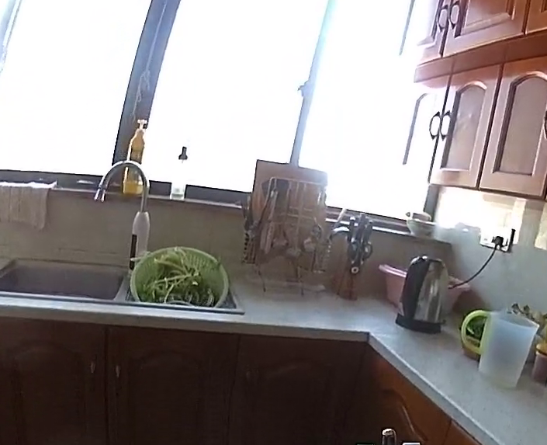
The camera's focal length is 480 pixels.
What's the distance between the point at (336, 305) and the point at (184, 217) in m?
0.63 m.
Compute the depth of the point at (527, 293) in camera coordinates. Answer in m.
1.41 m.
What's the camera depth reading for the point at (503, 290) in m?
1.53 m.
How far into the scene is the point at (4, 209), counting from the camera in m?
1.56 m.
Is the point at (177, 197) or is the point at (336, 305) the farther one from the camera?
The point at (177, 197).
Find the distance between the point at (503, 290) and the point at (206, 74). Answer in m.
1.41 m.
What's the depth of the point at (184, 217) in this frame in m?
1.72 m.
